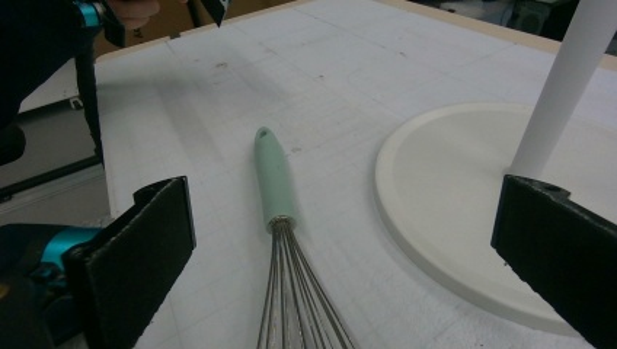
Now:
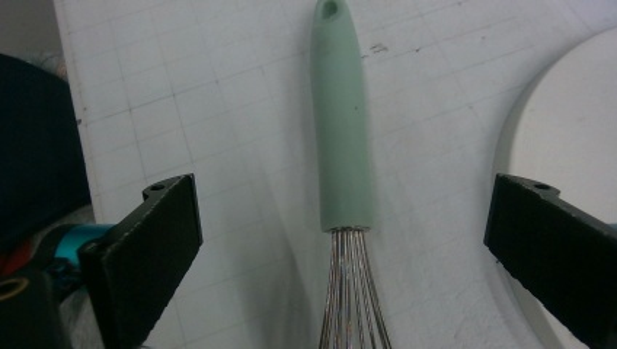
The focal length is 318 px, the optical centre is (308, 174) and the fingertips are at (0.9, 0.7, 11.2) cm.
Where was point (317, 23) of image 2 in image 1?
[256, 141]
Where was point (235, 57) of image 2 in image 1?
[212, 169]
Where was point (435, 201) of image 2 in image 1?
[341, 213]
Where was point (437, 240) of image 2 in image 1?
[347, 233]
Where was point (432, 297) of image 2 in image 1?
[350, 265]
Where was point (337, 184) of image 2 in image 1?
[271, 200]
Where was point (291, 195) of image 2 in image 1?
[250, 228]
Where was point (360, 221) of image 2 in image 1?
[285, 213]
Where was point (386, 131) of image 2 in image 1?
[305, 185]
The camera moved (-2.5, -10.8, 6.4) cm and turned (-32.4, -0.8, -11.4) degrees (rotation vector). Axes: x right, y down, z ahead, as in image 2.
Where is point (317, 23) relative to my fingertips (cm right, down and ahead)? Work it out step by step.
Match in image 1: (256, 141)
Lens distortion: small
Corrected for the turn = (256, 141) rotated by (32.4, 0.8, 11.4) degrees = (278, -89)
Shift in y = -89 - 23 = -112 px
Pixels from centre = -89 - 174 = -263 px
Depth = (focal length * move down - pixels from centre * move ahead) / shift = (318 * (-10.8) - (-263) * 6.4) / (-112) = (-3434.4 - (-1683.2)) / (-112) = -1751.2 / (-112) = 15.6 cm
Right of the camera = (x - centre x) * depth / focal length = (317 - 308) * 15.6 / 318 = 0.4 cm
Down from the camera = (y - centre y) * depth / focal length = (23 - 174) * 15.6 / 318 = -7.4 cm
From the fingertips = (right, down, depth) - fingertips = (0.4, -7.4, 15.6) - (0.9, 0.7, 11.2) = (-0.5, -8.1, 4.4) cm
Between the fingers? no
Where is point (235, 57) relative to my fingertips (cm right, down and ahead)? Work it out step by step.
Match in image 1: (212, 169)
Lens distortion: small
Corrected for the turn = (212, 169) rotated by (32.4, 0.8, 11.4) degrees = (221, -58)
Shift in y = -58 - 57 = -115 px
Pixels from centre = -58 - 174 = -232 px
Depth = (focal length * move down - pixels from centre * move ahead) / shift = (318 * (-10.8) - (-232) * 6.4) / (-115) = (-3434.4 - (-1484.8)) / (-115) = -1949.6 / (-115) = 17.0 cm
Right of the camera = (x - centre x) * depth / focal length = (235 - 308) * 17.0 / 318 = -3.9 cm
Down from the camera = (y - centre y) * depth / focal length = (57 - 174) * 17.0 / 318 = -6.3 cm
From the fingertips = (right, down, depth) - fingertips = (-3.9, -6.3, 17.0) - (0.9, 0.7, 11.2) = (-4.8, -7.0, 5.8) cm
Between the fingers? no
